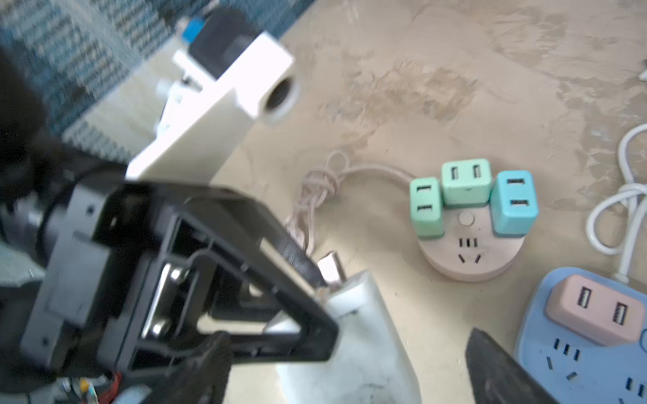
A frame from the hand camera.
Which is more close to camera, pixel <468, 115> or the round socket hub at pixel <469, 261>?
round socket hub at pixel <469, 261>
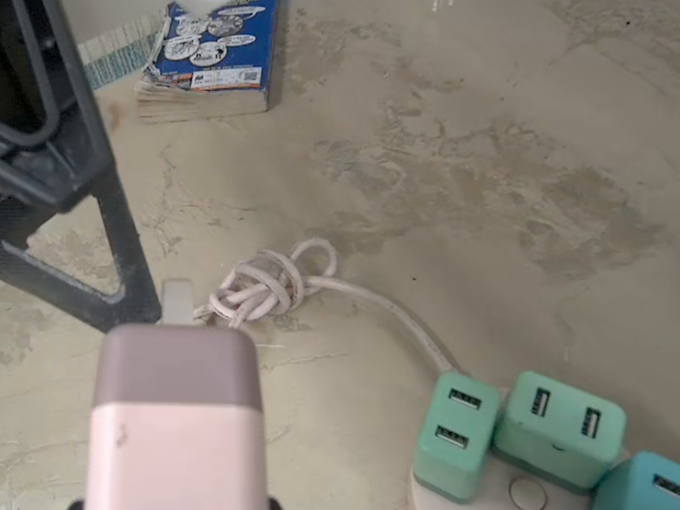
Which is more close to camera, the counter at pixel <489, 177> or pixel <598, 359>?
pixel <598, 359>
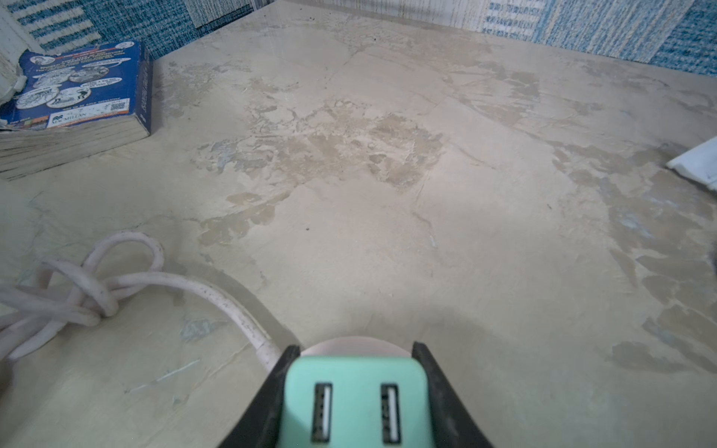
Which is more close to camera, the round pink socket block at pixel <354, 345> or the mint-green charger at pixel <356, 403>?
mint-green charger
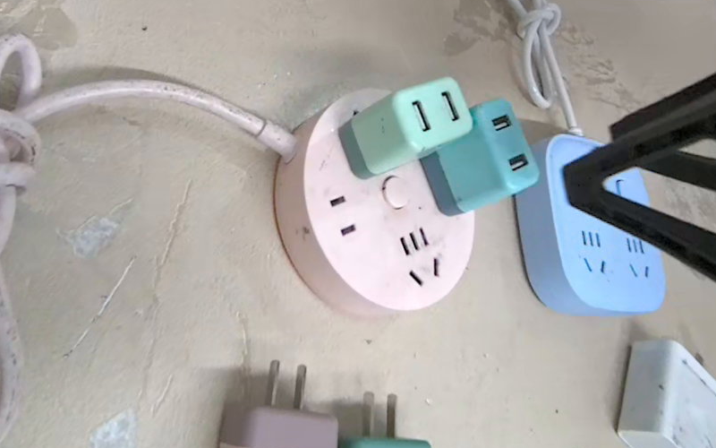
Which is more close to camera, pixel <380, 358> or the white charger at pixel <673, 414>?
pixel <380, 358>
